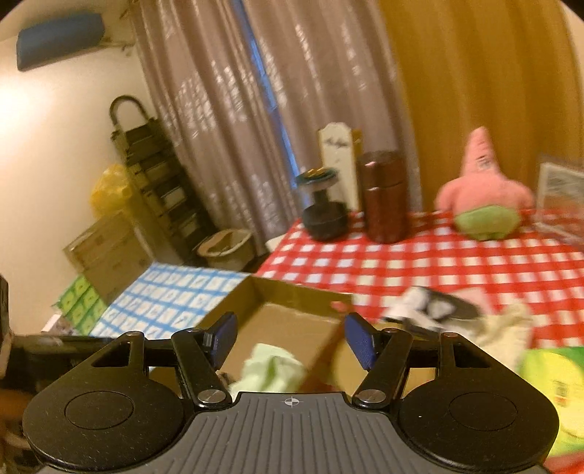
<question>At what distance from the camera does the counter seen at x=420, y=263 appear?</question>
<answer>In this image, the depth of the counter seen at x=420, y=263 is roughly 50.2 cm.</answer>
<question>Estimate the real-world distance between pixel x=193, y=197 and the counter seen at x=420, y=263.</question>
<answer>The actual distance between pixel x=193, y=197 and the counter seen at x=420, y=263 is close to 211.2 cm.</answer>
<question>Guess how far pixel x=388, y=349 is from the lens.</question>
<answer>In camera coordinates, pixel x=388, y=349 has a depth of 8.5 cm.</answer>
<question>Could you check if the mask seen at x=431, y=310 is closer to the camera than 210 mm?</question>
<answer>No</answer>
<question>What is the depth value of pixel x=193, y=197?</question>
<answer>The distance from the camera to pixel x=193, y=197 is 223.4 cm.</answer>
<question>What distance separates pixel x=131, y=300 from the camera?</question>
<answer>Pixel x=131, y=300 appears at a camera distance of 125.5 cm.</answer>
